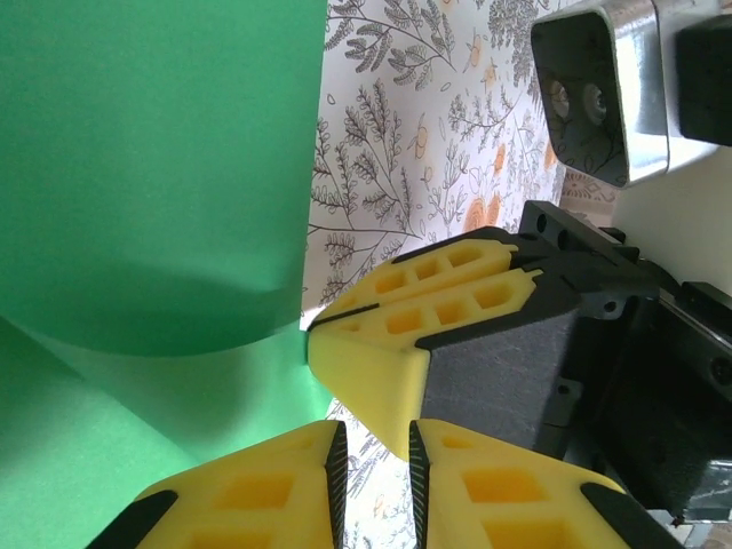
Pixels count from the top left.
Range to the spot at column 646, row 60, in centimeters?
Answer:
9.2 centimeters.
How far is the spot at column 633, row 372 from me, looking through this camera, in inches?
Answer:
4.4 inches.
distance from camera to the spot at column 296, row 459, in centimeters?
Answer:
7.2 centimeters.
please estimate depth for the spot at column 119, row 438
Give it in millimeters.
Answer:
100 millimeters.
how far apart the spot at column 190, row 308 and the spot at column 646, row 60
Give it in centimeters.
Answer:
11.6 centimeters.
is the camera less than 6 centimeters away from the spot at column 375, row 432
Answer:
Nope.
